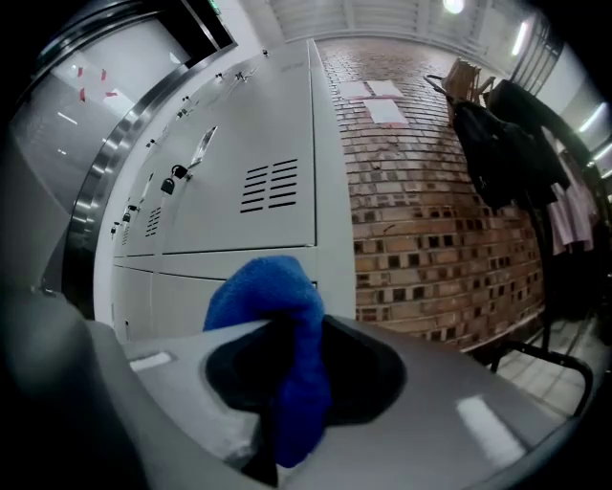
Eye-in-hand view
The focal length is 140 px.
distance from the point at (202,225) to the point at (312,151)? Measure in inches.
Roughly 6.6 in.

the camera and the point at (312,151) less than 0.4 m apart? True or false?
true

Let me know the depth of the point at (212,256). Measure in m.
That's 0.151 m.

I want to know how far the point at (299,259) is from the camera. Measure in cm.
Maybe 12.6 cm.

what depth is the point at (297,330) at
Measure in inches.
I'd estimate 3.6 in.

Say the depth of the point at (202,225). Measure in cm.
16.8 cm.

